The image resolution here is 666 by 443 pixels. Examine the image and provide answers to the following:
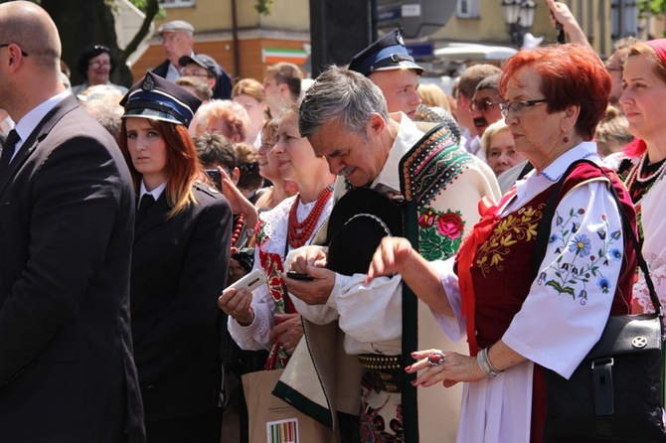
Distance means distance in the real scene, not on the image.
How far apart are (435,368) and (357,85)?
5.34 feet

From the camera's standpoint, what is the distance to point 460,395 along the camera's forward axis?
27.5 ft

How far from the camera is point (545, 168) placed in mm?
7145

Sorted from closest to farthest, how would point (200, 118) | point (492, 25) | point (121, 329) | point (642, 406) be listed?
point (642, 406), point (121, 329), point (200, 118), point (492, 25)

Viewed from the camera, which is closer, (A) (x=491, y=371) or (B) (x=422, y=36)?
(A) (x=491, y=371)

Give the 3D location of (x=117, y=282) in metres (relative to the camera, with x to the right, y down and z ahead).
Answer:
(-0.73, 0.21, 7.71)

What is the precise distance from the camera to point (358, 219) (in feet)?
27.7

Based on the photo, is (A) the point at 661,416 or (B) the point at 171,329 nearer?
(A) the point at 661,416

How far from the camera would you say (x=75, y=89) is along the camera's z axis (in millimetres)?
20391

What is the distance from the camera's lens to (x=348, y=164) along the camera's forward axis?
846 cm

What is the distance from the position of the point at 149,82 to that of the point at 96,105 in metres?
2.35

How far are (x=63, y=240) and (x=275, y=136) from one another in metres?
3.67

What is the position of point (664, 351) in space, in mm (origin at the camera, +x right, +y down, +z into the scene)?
(1150, 450, 7895)

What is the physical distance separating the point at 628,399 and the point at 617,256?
0.43 metres

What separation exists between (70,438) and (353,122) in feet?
5.59

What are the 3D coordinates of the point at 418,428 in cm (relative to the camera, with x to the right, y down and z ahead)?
(31, 75, 827)

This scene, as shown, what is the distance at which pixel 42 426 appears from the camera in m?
7.29

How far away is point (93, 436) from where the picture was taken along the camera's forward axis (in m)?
7.50

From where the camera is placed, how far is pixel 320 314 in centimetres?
867

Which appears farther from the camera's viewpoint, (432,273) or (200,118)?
(200,118)

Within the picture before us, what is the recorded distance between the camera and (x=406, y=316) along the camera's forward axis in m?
8.18

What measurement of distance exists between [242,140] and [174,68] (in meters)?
6.32

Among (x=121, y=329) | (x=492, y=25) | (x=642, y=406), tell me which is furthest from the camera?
(x=492, y=25)
